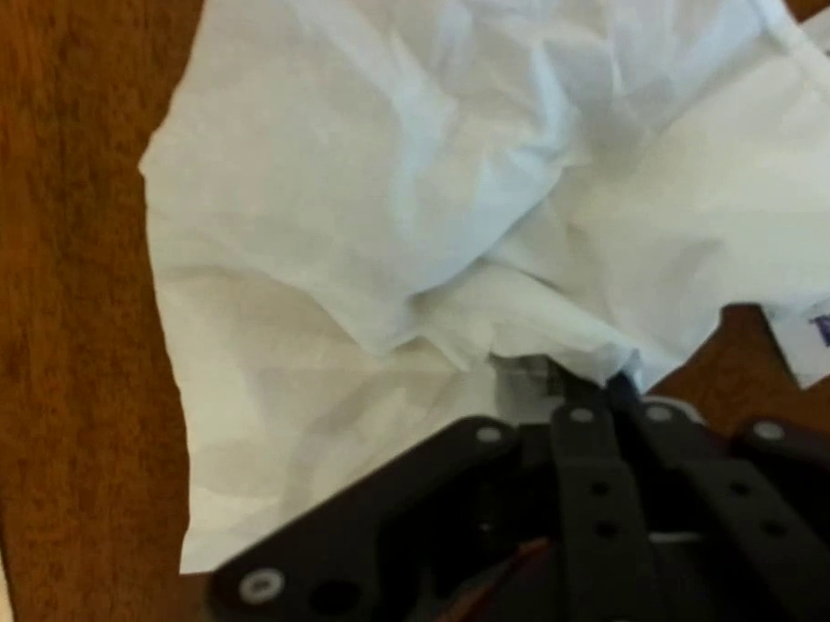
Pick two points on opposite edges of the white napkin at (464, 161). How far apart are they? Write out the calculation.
Real size ≈ 14.1 cm
Edges: (156, 289), (795, 24)
Apparent size = √((795 - 156)² + (289 - 24)²) = 692 px
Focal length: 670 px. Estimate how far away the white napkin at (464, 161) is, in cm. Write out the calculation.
Distance from the camera = focal length · real size / apparent size = 670 · 14.1 / 692 = 13.7 cm
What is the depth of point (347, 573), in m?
0.088
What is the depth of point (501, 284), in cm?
14.1
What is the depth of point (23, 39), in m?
0.145
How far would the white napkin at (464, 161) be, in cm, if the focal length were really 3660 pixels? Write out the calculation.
Distance from the camera = focal length · real size / apparent size = 3660 · 14.1 / 692 = 74.6 cm
